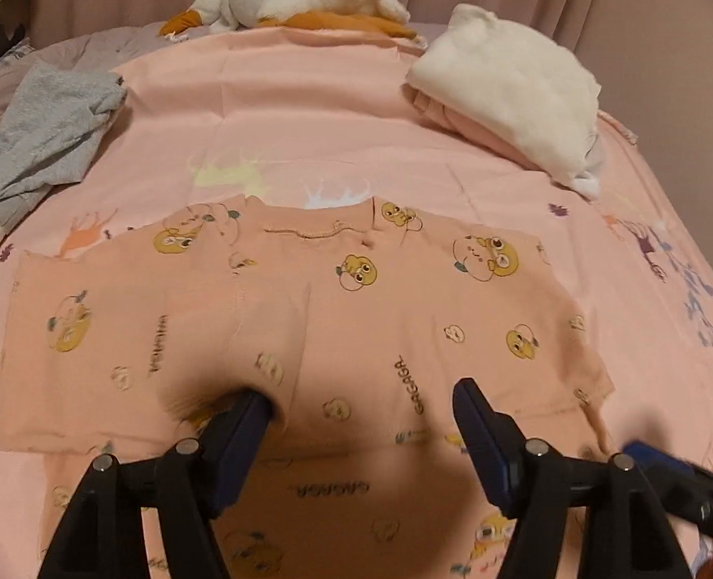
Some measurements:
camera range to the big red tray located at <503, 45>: can't see any big red tray
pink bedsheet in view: true
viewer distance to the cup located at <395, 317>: no cup in this image
